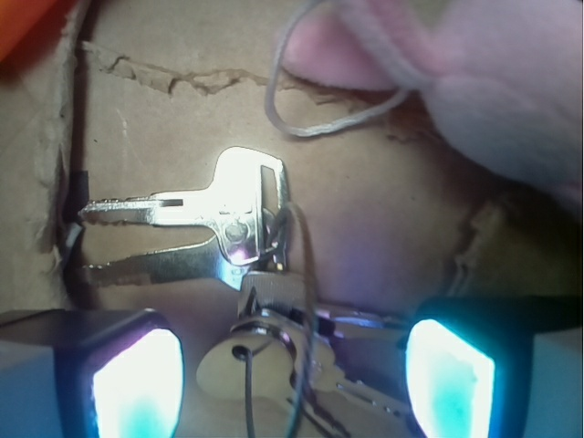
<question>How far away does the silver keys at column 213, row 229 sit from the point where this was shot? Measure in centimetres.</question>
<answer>7.9 cm</answer>
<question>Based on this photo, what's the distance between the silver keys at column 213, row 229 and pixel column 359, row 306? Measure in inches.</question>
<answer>1.7 in</answer>
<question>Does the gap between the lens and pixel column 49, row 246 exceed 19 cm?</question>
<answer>nope</answer>
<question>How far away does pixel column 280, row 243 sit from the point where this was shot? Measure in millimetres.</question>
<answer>78 mm</answer>
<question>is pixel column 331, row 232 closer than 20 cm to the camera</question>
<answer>yep</answer>
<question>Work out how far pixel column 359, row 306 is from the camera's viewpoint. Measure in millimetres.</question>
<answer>78 mm</answer>
